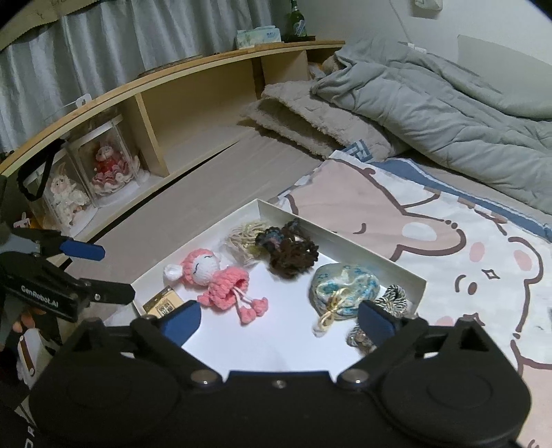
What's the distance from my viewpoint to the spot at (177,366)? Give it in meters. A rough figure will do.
~0.06 m.
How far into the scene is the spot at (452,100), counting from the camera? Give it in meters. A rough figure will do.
~0.56 m.
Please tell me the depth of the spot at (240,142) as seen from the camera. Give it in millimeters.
~783 mm.
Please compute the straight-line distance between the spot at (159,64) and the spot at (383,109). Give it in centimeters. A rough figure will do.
~80 cm.
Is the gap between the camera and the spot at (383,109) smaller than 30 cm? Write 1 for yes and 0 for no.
0
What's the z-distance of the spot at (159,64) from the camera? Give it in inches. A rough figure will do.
~28 in.
